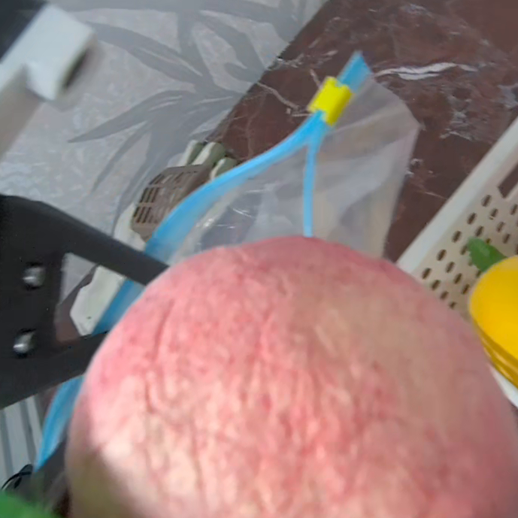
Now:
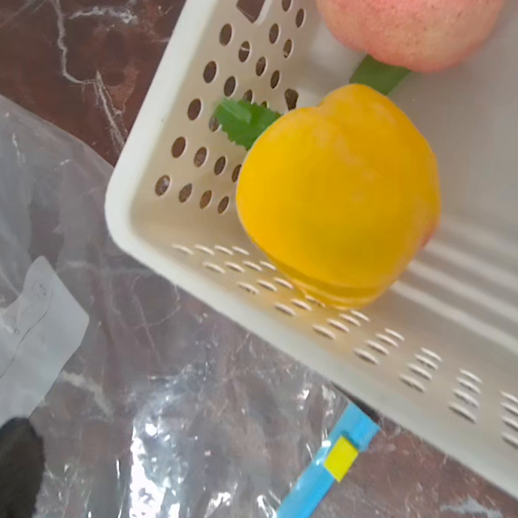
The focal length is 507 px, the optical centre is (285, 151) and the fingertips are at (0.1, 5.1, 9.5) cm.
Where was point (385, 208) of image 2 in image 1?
out of view
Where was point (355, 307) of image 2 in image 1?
out of view
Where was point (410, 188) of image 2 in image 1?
out of view
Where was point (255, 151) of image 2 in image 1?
[487, 274]
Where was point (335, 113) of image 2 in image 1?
out of view
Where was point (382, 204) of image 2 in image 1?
out of view
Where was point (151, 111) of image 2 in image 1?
[431, 231]
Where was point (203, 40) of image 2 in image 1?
[473, 200]
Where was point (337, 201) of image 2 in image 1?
out of view
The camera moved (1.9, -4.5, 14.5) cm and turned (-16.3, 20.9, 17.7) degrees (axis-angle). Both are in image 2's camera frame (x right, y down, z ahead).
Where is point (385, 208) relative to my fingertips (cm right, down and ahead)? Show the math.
In image 1: out of view, so can't triangulate
Depth ≈ 16.3 cm
Right of the camera = (x - centre x) * depth / focal length = (385 - 285) * 16.3 / 507 = 3.2 cm
Down from the camera = (y - centre y) * depth / focal length = (208 - 151) * 16.3 / 507 = 1.8 cm
Offset = (right, down, depth) - fingertips = (3.2, 1.8, 16.3) - (0.1, 5.1, 9.5) = (3.1, -3.3, 6.8) cm
Between the fingers? no
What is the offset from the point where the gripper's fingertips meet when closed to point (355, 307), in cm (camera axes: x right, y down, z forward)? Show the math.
In image 1: out of view, so can't triangulate
Depth ≈ 18.1 cm
Right of the camera ≈ 2.5 cm
Down from the camera ≈ 5.2 cm
Offset = (right, down, depth) - fingertips = (2.5, 5.2, 18.1) - (0.1, 5.1, 9.5) = (2.4, 0.1, 8.6) cm
Between the fingers? no
